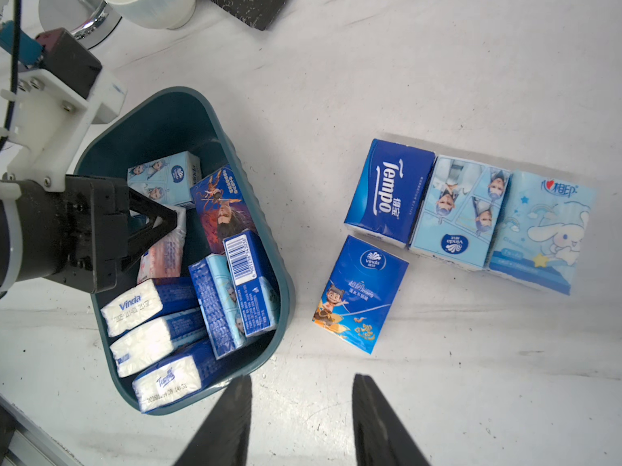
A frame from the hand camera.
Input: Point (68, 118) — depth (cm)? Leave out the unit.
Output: 16.6
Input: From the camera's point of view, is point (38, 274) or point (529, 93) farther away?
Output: point (529, 93)
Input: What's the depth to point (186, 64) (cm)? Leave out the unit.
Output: 33.0
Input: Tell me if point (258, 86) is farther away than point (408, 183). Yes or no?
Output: Yes.
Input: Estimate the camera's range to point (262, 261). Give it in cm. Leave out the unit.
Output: 21.3
